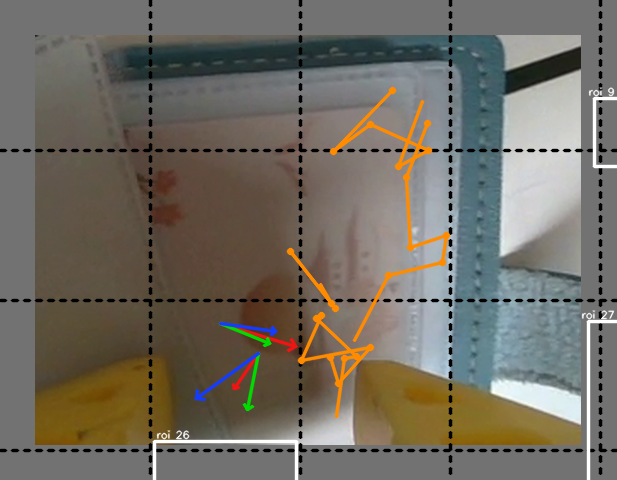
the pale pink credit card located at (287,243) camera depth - 97 mm
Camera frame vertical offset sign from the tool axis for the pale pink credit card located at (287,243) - Up
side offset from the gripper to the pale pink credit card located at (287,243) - 4 mm to the right
